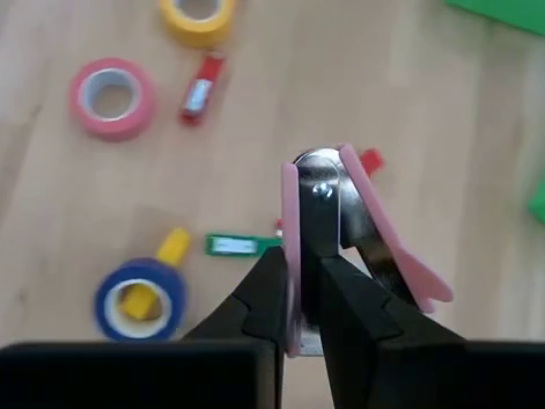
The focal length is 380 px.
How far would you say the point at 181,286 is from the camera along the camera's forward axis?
0.893 feet

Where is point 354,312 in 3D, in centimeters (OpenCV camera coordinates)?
(1.5, 2.0, 6.9)

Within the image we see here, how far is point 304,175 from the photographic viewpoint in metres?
0.105

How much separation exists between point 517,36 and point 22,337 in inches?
20.70

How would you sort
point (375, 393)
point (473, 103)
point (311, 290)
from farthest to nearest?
point (473, 103)
point (311, 290)
point (375, 393)

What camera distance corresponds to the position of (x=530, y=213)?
0.359 m

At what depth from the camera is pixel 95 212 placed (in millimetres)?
292

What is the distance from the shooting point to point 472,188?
352 millimetres

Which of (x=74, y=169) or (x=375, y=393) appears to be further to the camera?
(x=74, y=169)

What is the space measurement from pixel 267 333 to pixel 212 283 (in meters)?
0.248

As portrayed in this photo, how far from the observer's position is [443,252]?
339 mm

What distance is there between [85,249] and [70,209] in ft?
0.111

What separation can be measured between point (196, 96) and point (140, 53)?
0.065 metres

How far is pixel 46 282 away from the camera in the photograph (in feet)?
0.916

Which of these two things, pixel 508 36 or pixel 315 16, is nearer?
pixel 315 16

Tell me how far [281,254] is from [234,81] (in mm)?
259

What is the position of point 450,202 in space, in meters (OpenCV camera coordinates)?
(0.164, -0.002, 0.346)

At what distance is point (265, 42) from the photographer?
0.336 meters

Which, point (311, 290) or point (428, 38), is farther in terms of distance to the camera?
point (428, 38)

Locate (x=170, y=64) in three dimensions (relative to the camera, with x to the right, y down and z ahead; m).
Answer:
(-0.087, -0.120, 0.318)

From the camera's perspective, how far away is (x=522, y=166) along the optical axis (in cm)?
36.5

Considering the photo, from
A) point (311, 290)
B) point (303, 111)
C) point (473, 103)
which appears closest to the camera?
point (311, 290)

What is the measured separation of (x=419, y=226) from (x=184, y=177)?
210mm
